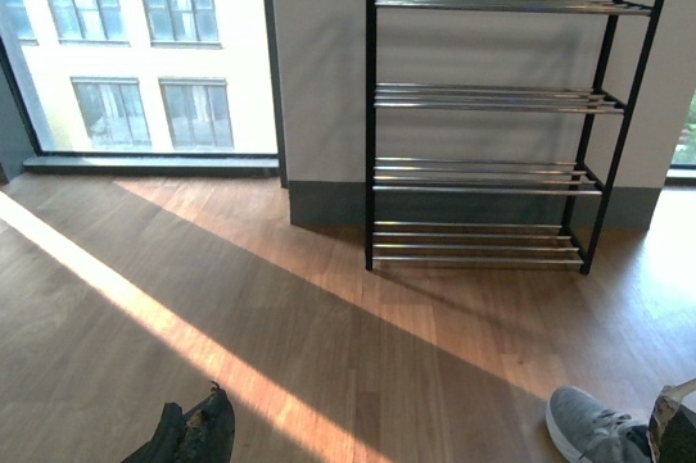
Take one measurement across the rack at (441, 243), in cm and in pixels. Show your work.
Physical span ~ 53.9 cm
Opposite edges: (367, 128), (629, 130)
Span in pixels = sqrt((629 - 367)**2 + (130 - 128)**2) = 262 px
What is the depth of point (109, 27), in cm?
159.8
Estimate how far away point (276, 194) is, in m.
1.443
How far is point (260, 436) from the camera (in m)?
0.717
